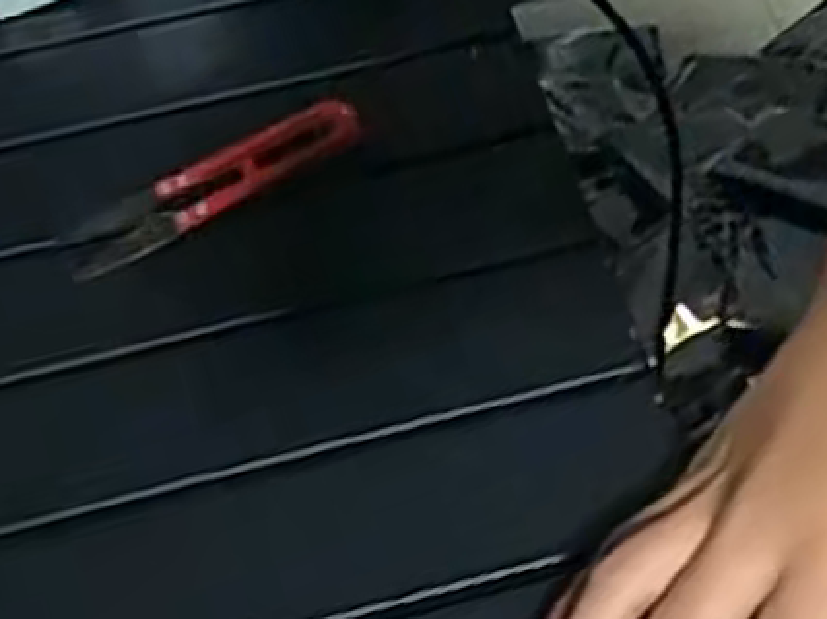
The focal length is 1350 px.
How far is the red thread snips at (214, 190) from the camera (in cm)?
50.4
